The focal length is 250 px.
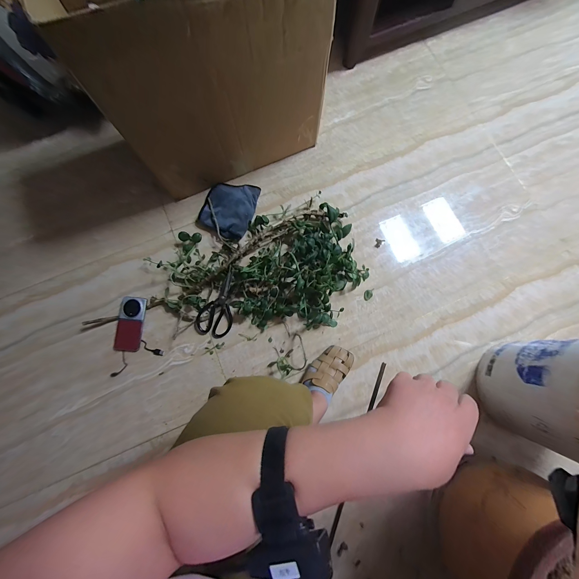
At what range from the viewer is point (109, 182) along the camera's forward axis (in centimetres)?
102.3

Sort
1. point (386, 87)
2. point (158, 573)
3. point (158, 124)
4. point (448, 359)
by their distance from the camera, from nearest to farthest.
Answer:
point (158, 573), point (158, 124), point (448, 359), point (386, 87)

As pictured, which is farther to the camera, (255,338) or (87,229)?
(87,229)

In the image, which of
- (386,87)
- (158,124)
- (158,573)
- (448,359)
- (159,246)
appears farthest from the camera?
(386,87)

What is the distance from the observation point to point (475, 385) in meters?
0.775

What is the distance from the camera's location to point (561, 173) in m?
0.944

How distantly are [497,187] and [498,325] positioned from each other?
1.644ft

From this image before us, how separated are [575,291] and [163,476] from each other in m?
1.259

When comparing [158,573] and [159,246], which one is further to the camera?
[159,246]

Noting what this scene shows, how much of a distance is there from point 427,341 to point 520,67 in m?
1.213

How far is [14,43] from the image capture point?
721mm

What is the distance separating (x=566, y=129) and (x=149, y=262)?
1651 mm

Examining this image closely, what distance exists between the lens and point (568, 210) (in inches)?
35.77

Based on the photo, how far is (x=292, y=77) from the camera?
0.658m

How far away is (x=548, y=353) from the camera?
60.6cm

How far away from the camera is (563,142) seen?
0.973 metres

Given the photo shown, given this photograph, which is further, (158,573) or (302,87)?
(302,87)

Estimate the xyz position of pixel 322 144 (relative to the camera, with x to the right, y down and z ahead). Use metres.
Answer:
(0.126, -0.553, 0.955)

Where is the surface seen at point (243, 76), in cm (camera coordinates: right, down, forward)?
(-10.9, -50.5, 59.3)

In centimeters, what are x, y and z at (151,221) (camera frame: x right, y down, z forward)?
(-49.6, -24.5, 89.6)

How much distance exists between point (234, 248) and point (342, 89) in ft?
2.558

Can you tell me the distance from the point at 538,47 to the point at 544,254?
93.5 cm

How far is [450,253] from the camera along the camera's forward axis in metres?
0.856
